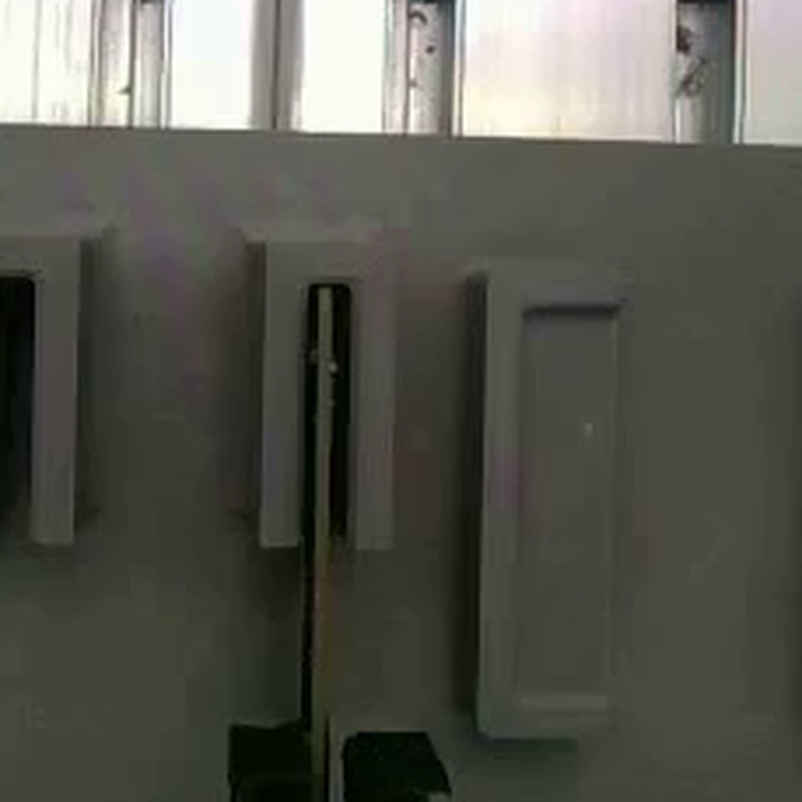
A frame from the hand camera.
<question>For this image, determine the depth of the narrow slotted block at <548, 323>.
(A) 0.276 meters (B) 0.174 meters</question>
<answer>(B)</answer>
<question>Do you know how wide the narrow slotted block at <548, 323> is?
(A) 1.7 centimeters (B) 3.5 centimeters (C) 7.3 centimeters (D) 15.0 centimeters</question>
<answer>(A)</answer>
